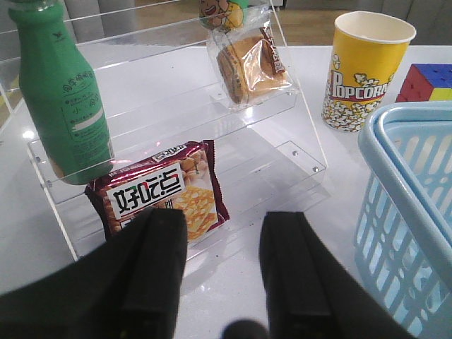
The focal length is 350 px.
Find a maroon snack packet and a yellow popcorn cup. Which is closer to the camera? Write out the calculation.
Maroon snack packet: at (176, 178), depth ≈ 37.8 cm
Yellow popcorn cup: at (371, 42), depth ≈ 50.2 cm
Comparison: 37.8 < 50.2
Closer to the camera: maroon snack packet
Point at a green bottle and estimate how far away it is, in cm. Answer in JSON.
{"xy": [57, 79], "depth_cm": 30.0}
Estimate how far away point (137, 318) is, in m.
0.07
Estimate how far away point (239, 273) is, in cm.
41.2
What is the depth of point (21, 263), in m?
0.42
